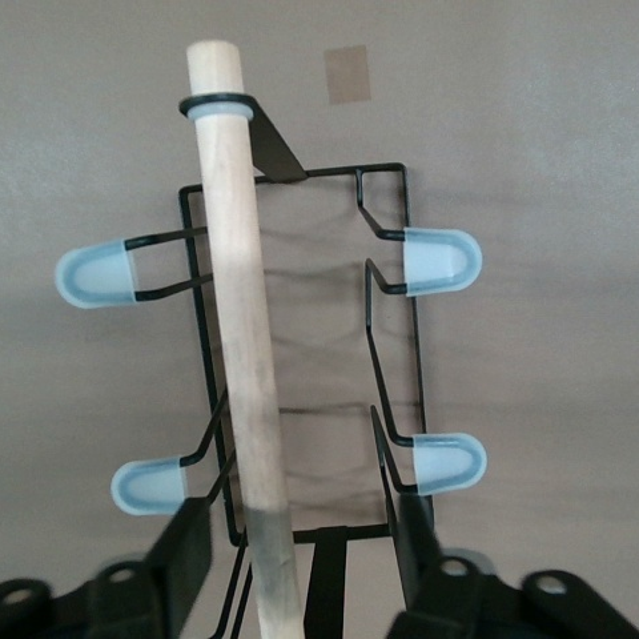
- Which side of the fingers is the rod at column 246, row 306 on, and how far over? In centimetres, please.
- left 1.4 cm
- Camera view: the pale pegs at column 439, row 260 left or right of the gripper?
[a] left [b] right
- [b]
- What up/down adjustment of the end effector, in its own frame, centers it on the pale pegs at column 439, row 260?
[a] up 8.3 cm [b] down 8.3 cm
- [a]
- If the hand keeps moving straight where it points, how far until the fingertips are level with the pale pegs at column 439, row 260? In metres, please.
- 0.006 m
